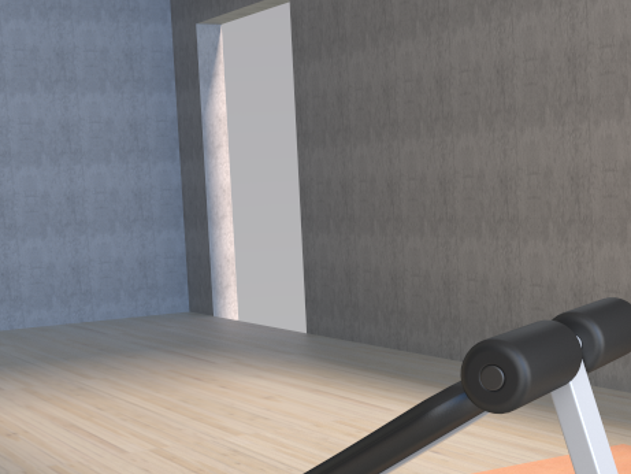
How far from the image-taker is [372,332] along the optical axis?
22.1 ft

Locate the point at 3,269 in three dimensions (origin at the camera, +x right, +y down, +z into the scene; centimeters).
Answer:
(-215, 23, 847)

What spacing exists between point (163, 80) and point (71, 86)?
0.69 m

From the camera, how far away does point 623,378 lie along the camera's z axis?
4961 millimetres

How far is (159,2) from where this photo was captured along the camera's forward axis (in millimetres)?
8983

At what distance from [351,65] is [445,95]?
939mm

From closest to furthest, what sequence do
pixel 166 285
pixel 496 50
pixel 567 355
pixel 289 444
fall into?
pixel 567 355
pixel 289 444
pixel 496 50
pixel 166 285

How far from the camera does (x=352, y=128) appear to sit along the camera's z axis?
22.3ft

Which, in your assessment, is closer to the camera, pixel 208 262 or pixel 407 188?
pixel 407 188

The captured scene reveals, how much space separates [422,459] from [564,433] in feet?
8.37

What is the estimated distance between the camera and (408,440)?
139 cm

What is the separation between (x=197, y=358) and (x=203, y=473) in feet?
8.84

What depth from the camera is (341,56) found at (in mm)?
6864

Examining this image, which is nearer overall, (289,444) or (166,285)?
(289,444)

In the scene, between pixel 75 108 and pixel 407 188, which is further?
pixel 75 108

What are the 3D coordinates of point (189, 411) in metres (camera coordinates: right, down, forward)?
(-0.52, 0.73, 5.03)

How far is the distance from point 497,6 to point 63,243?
4.19 m

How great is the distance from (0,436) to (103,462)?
74 cm

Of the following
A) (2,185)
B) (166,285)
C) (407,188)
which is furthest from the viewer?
(166,285)

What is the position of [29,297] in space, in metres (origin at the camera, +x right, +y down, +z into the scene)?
(-2.00, 0.43, 8.56)

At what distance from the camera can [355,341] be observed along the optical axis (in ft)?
22.7

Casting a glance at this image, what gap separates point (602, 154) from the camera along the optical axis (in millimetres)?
5006

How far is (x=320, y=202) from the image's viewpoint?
7.19 m
